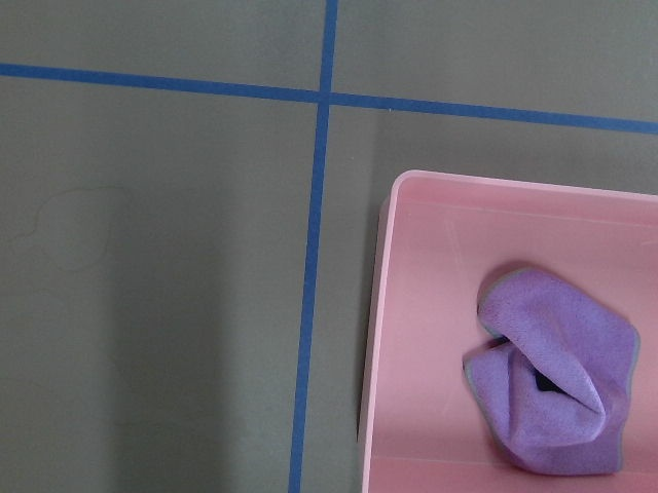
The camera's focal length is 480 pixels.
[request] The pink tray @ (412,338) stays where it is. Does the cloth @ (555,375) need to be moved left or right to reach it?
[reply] left
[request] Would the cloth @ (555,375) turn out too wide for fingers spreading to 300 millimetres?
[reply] no
